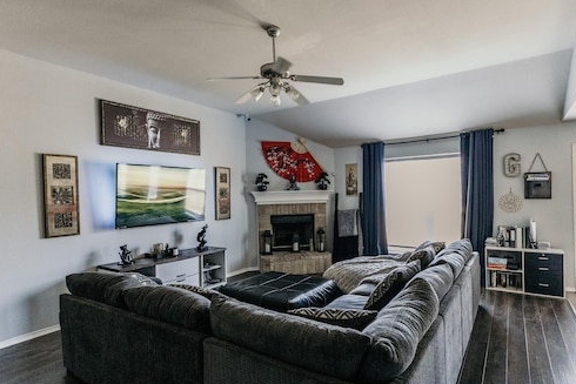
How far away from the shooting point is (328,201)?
261 inches

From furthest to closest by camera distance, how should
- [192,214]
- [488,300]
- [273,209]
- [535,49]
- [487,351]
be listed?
[273,209]
[192,214]
[488,300]
[535,49]
[487,351]

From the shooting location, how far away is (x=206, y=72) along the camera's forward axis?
393 centimetres

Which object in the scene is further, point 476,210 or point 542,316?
point 476,210

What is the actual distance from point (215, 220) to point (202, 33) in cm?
330

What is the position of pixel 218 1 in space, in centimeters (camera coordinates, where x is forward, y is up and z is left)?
(252, 145, 53)

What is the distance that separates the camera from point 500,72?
3895 millimetres

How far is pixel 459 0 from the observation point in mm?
2519

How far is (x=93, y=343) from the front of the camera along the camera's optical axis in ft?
7.64

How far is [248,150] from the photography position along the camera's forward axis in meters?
6.33

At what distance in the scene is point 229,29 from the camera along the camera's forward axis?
2.95 m

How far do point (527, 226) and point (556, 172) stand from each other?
2.86ft

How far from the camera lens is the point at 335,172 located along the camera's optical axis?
6.75m

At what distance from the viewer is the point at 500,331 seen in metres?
3.29

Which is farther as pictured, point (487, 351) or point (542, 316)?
point (542, 316)

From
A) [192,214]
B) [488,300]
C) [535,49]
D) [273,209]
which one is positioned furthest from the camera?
[273,209]

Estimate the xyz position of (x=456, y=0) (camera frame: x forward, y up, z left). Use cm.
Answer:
(252, 146, -129)

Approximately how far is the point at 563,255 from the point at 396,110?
3.01 metres

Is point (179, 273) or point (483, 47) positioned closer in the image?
point (483, 47)

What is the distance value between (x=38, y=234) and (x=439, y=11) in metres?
4.42

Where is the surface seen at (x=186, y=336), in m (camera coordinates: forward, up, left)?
(1.81, -0.81, 0.57)

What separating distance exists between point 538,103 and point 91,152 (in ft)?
18.8

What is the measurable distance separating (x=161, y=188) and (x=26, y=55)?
2053 millimetres
